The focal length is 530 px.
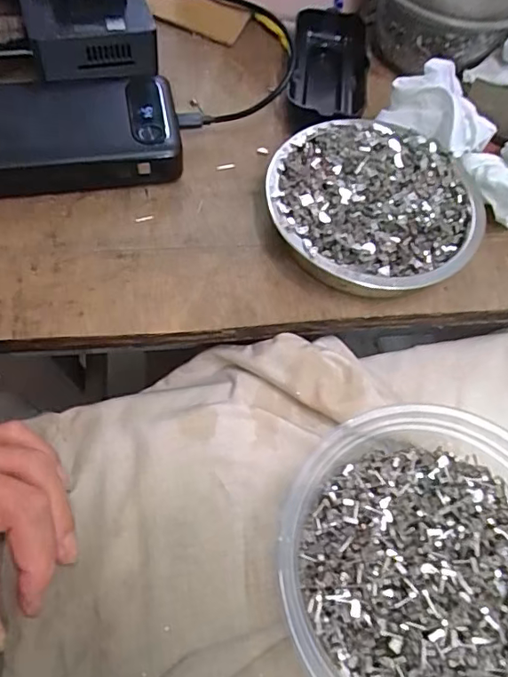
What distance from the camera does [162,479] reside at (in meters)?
0.266

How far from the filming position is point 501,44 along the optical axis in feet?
1.178

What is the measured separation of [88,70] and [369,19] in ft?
0.716

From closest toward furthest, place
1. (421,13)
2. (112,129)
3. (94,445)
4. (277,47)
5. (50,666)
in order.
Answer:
(50,666) < (94,445) < (112,129) < (421,13) < (277,47)

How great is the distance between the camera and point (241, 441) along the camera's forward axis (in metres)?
0.281

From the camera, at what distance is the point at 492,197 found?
1.046 ft

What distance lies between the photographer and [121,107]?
1.031 feet

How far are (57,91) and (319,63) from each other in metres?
0.191

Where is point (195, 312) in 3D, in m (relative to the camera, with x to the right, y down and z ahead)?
(-0.031, -0.014, 0.285)

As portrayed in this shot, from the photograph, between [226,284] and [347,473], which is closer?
[347,473]

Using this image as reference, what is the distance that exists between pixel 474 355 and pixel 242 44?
0.279 meters

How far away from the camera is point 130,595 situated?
0.242 m

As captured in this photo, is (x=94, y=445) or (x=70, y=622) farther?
(x=94, y=445)

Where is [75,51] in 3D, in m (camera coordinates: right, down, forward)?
(-0.108, -0.175, 0.323)

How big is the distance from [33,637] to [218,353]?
0.539 ft

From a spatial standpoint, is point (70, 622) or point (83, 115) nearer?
point (70, 622)

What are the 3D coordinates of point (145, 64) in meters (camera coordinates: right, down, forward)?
(-0.069, -0.174, 0.338)

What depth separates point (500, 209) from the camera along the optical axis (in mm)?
313

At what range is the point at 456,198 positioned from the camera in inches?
12.29

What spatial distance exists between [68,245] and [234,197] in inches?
4.03

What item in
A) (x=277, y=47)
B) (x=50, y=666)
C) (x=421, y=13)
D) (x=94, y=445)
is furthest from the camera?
(x=277, y=47)

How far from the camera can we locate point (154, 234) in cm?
30.7

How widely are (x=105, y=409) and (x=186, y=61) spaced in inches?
10.10
